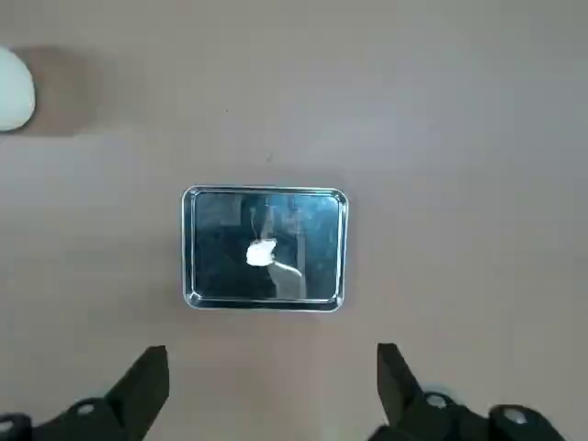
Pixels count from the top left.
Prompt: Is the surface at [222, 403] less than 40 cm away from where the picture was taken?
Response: No

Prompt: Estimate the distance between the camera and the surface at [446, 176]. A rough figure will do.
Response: Approx. 58 cm

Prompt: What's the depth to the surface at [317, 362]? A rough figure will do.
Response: Approx. 62 cm

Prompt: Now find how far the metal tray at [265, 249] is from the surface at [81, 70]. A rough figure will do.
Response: Approx. 41 cm

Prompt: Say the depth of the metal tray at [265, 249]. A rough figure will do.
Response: Approx. 59 cm

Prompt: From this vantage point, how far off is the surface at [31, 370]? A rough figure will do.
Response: Approx. 62 cm

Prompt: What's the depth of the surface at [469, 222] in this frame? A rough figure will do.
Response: Approx. 59 cm

